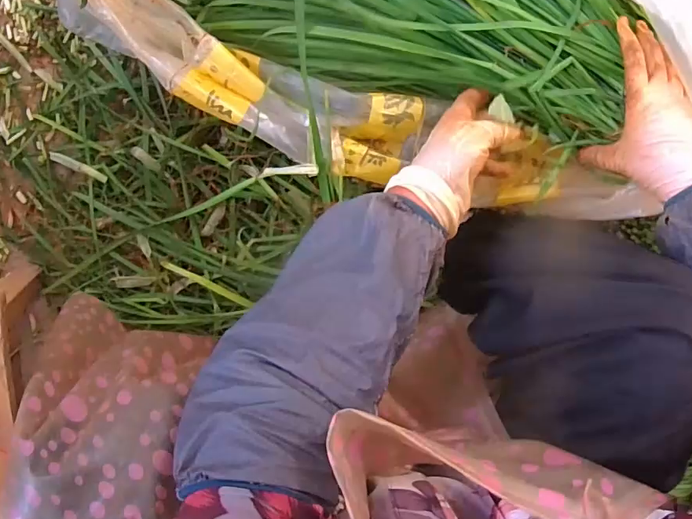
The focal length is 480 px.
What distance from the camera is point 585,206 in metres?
0.385

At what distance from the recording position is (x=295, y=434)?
0.773 ft

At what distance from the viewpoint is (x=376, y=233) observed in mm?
290

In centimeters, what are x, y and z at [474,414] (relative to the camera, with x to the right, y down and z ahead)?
(10.4, 13.5, 39.1)

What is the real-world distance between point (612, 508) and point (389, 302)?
0.559ft

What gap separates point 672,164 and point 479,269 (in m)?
0.185

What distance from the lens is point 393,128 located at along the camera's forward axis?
0.400 m

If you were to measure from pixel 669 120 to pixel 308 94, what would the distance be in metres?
0.295

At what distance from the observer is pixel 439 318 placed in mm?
553

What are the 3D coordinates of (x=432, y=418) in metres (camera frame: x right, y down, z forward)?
(0.070, 0.140, 0.402)

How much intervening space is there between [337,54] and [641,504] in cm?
40.8

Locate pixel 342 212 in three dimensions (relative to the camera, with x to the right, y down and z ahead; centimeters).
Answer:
(-0.2, -3.0, 30.9)

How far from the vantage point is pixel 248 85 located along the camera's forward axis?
1.220 ft

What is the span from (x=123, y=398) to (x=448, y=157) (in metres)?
0.300

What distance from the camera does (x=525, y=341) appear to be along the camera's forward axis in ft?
1.014

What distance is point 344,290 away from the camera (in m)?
0.274

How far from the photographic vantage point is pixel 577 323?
0.273 meters
